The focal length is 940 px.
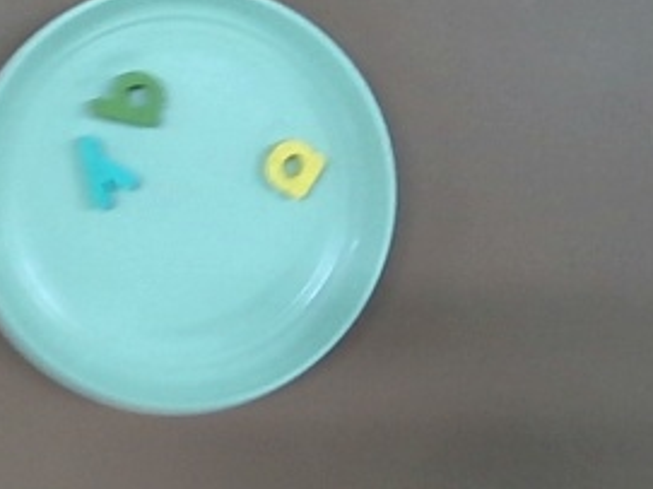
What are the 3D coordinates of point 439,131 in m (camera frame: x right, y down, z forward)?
(0.054, -0.055, 0.473)

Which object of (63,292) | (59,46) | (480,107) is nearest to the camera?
(59,46)

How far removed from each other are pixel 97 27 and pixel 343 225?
0.488ft

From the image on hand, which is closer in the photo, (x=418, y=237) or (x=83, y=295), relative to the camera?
(x=83, y=295)

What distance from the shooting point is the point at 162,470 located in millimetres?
468

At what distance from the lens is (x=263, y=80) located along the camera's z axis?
44.2 cm

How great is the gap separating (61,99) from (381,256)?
0.167 metres

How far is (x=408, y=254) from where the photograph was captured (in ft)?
1.571

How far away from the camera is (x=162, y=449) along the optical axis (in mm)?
466

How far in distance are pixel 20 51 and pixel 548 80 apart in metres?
0.255

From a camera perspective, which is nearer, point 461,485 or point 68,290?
point 68,290

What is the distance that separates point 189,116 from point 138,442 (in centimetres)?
16.5

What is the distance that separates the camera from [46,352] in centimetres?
42.6

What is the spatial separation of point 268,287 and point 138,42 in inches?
5.24

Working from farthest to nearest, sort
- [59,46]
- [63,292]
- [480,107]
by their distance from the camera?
1. [480,107]
2. [63,292]
3. [59,46]

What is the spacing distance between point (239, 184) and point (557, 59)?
16.9 cm

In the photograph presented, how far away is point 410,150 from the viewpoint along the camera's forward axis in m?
0.471

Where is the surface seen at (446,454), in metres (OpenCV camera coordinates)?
(0.062, 0.110, 0.500)

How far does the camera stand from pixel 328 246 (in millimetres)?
460

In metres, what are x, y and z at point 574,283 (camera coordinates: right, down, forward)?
(0.125, 0.020, 0.501)

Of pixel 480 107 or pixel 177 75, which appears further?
pixel 480 107

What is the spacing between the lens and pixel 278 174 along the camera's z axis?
0.448 metres

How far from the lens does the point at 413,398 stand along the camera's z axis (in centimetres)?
49.1
